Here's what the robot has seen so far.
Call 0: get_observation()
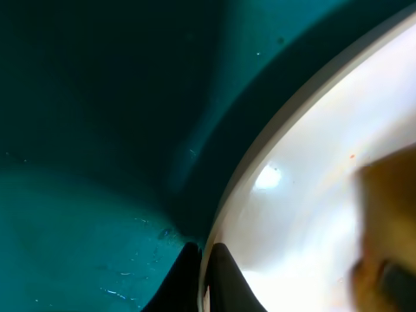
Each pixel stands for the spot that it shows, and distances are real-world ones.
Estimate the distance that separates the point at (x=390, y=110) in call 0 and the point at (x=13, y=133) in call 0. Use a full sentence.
The point at (x=390, y=110) in call 0 and the point at (x=13, y=133) in call 0 sit about 107 mm from each other.

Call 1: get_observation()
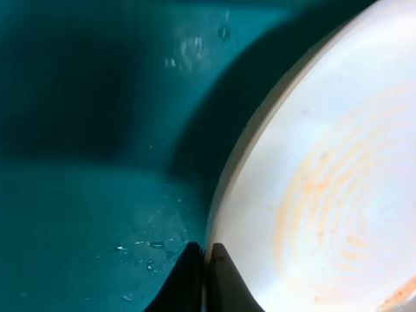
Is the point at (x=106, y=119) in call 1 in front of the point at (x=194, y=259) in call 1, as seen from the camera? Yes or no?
No.

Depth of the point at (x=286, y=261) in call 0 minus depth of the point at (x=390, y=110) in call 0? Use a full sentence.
The camera's distance to the point at (x=286, y=261) in call 0 is greater than its distance to the point at (x=390, y=110) in call 0 by 28 mm.

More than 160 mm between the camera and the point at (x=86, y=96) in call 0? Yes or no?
No.

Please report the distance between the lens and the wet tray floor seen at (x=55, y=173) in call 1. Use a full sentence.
The estimated depth of the wet tray floor seen at (x=55, y=173) in call 1 from the camera is 108 mm.

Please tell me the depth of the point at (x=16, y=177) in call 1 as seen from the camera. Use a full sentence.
From the look of it, the point at (x=16, y=177) in call 1 is 106 mm from the camera.

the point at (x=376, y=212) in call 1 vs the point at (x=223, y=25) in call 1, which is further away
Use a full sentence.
In terms of distance to the camera, between the point at (x=376, y=212) in call 1 and the point at (x=223, y=25) in call 1 the larger belongs to the point at (x=376, y=212) in call 1.

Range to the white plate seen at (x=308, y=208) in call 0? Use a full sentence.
In camera coordinates, the white plate seen at (x=308, y=208) in call 0 has a depth of 100 mm.

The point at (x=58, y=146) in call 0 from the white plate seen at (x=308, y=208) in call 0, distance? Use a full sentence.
The distance from the point at (x=58, y=146) in call 0 to the white plate seen at (x=308, y=208) in call 0 is 83 mm.

